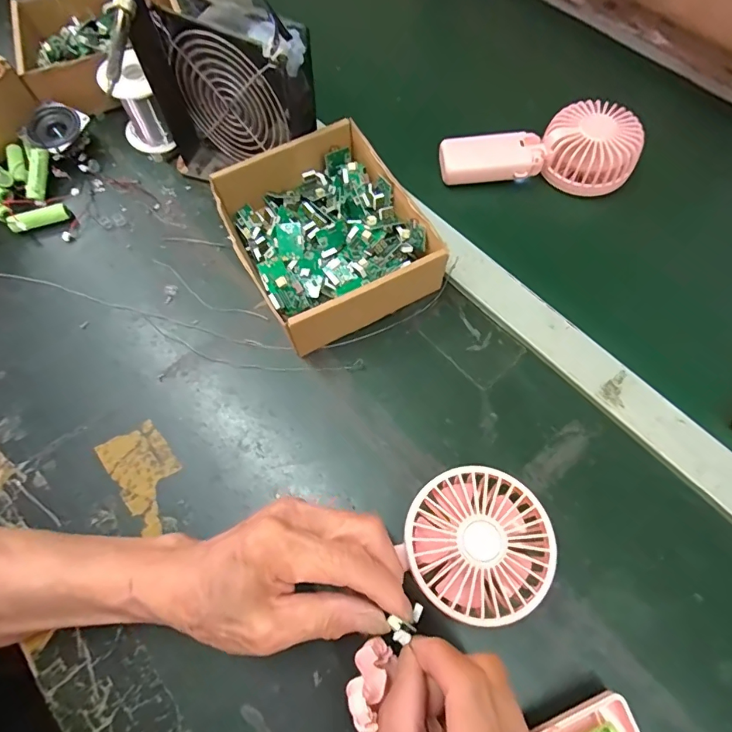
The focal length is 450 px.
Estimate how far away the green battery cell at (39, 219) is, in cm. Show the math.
Opposite edges: (7, 226), (70, 210)
Actual size ≈ 6.0 cm
Size in the image = sqrt((70 - 7)^2 + (226 - 210)^2) = 65 px
Distance from the camera = focal length * actual size / size in the image = 450 * 6.0 / 65 = 41.5 cm
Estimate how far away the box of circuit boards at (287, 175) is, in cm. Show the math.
Opposite edges: (283, 143), (374, 323)
Actual size ≈ 16.9 cm
Size in the image = sqrt((374 - 283)^2 + (323 - 143)^2) = 202 px
Distance from the camera = focal length * actual size / size in the image = 450 * 16.9 / 202 = 37.6 cm
